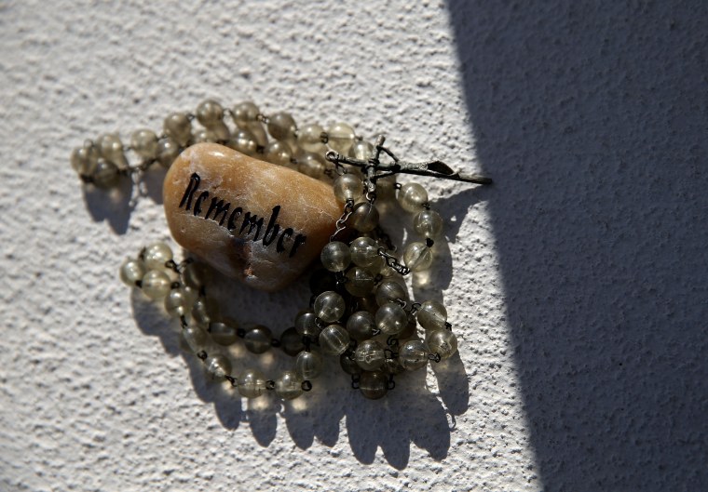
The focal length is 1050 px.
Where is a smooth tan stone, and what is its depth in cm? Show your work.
Position in the image: (247, 214)
Edge pixels: (165, 180), (323, 244)
Span in the image = sqrt((323 - 165)^2 + (244 - 180)^2) = 170 px
Physical span ≈ 4.7 cm
Distance = focal length * physical span / span in the image = 1050 * 4.7 / 170 = 29.0 cm
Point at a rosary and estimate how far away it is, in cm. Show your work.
Position in the image: (283, 237)
Edge pixels: (101, 137), (455, 345)
Span in the image = sqrt((455 - 101)^2 + (345 - 137)^2) = 411 px
Physical span ≈ 11.3 cm
Distance = focal length * physical span / span in the image = 1050 * 11.3 / 411 = 28.9 cm
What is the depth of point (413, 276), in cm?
29.2
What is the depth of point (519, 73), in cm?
29.5
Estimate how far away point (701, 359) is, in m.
0.27
